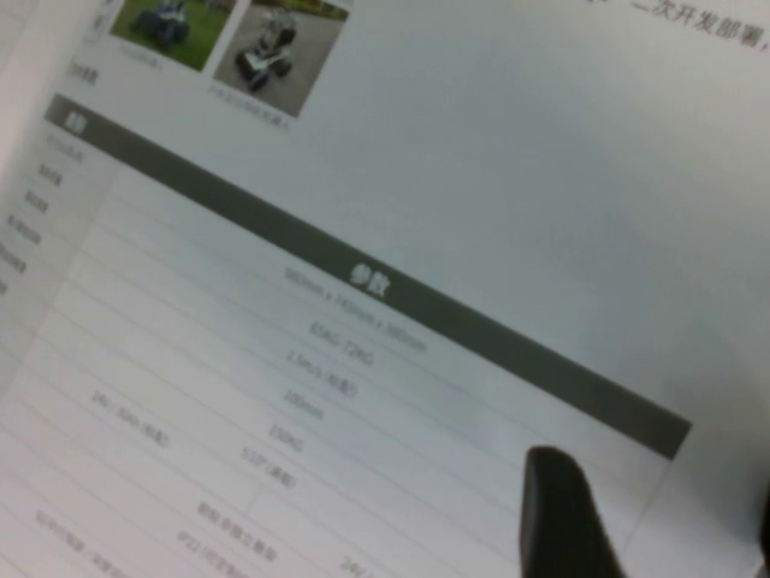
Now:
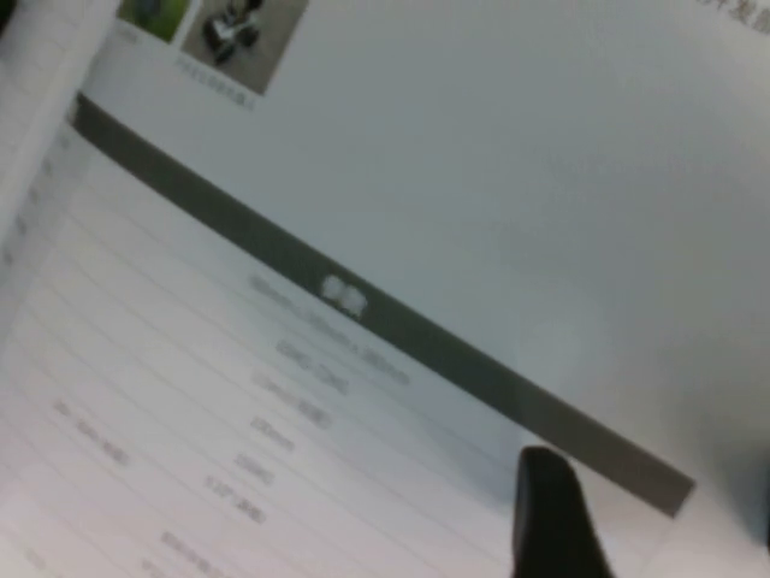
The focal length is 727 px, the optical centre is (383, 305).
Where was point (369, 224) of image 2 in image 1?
[389, 216]
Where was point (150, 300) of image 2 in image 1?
[194, 295]
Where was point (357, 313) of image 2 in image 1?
[381, 293]
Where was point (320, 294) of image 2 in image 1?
[349, 280]
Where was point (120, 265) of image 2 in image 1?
[168, 266]
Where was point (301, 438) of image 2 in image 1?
[331, 408]
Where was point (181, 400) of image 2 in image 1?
[221, 381]
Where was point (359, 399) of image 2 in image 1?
[383, 369]
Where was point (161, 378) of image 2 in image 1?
[204, 363]
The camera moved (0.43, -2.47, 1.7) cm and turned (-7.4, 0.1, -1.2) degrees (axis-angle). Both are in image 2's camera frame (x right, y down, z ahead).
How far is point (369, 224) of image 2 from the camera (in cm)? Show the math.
Same point in image 1: (389, 216)
Lens distortion: small
Without the rotation = (389, 216) rotated by (7.4, -0.1, 1.2) degrees = (391, 119)
Disparity in y = 119 - 224 = -105 px
Pixels from centre = 119 - 305 = -186 px
Depth = (focal length * move down - pixels from centre * move ahead) / disparity = (727 * (-2.47) - (-186) * 1.7) / (-105) = (-1795.69 - (-316.2)) / (-105) = -1479.49 / (-105) = 14.1 cm
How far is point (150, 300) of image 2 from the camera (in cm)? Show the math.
Same point in image 1: (194, 295)
Lens distortion: small
Without the rotation = (194, 295) rotated by (7.4, -0.1, 1.2) degrees = (192, 196)
Disparity in y = 196 - 300 = -104 px
Pixels from centre = 196 - 305 = -109 px
Depth = (focal length * move down - pixels from centre * move ahead) / disparity = (727 * (-2.47) - (-109) * 1.7) / (-104) = (-1795.69 - (-185.3)) / (-104) = -1610.39 / (-104) = 15.5 cm
